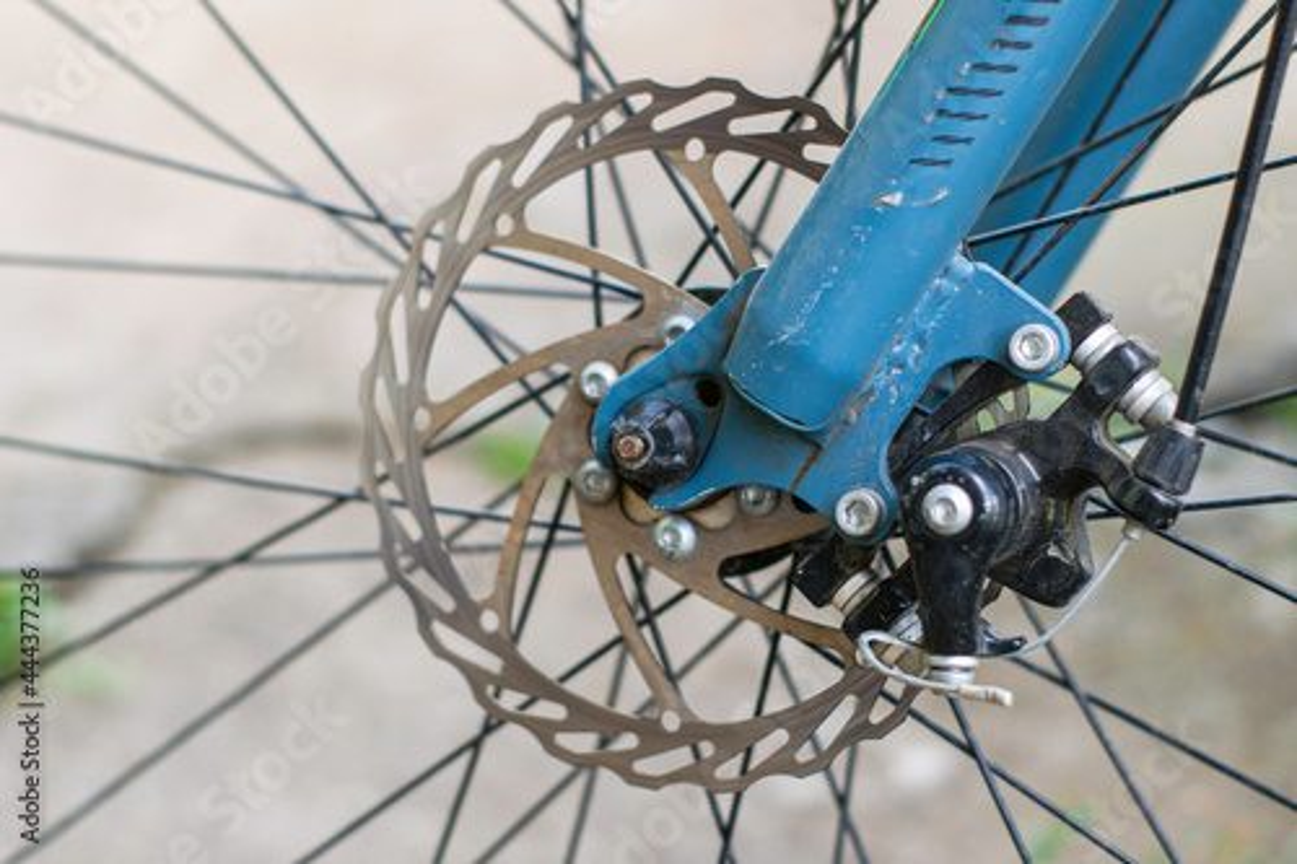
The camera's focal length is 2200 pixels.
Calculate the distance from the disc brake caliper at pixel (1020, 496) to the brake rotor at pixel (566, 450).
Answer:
11.3 centimeters.
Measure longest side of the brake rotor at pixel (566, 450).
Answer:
15.7 centimeters.
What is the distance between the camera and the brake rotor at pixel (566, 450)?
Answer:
51.1 centimeters.
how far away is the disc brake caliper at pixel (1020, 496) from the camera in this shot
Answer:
45.0 centimeters.
